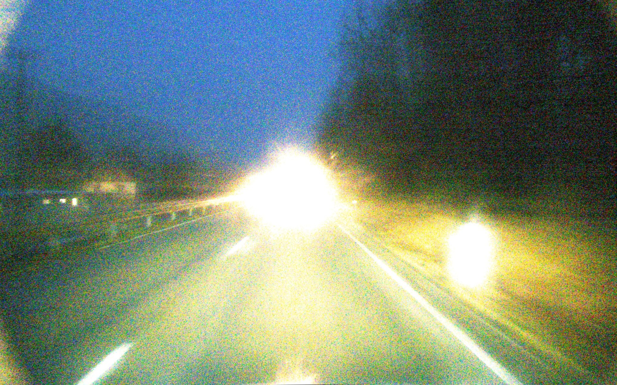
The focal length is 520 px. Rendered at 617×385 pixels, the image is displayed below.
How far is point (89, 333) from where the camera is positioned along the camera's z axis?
18.2ft

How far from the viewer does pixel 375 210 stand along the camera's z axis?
28.6m

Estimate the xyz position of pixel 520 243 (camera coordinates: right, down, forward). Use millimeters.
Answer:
(3896, 966, 9750)

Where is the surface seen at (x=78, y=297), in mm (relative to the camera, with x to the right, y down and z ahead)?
(-3290, 1444, 7278)

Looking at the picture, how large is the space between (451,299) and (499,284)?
80cm

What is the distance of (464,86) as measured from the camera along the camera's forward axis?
67.2ft

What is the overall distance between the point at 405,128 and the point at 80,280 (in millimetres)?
27277

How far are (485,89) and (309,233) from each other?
838 cm

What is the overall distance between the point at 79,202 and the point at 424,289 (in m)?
72.8

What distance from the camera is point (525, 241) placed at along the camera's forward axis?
9683 mm

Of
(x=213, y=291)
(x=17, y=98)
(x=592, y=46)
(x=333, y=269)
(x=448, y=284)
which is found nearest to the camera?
(x=213, y=291)

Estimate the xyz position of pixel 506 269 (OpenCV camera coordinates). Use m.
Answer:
(3.22, 1.28, 8.64)

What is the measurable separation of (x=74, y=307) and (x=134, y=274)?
7.97 ft

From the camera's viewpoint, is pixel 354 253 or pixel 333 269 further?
pixel 354 253

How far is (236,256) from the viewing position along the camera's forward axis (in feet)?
38.3

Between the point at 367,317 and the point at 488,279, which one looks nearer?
the point at 367,317

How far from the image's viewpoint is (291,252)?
41.3 ft

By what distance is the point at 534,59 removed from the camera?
15.9m

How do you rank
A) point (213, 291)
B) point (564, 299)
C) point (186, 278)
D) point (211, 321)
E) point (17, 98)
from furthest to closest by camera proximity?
point (17, 98) → point (186, 278) → point (213, 291) → point (564, 299) → point (211, 321)

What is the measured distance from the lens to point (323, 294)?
761cm

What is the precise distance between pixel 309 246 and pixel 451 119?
36.4 feet

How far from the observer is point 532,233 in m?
9.81

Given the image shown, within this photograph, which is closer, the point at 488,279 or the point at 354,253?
the point at 488,279
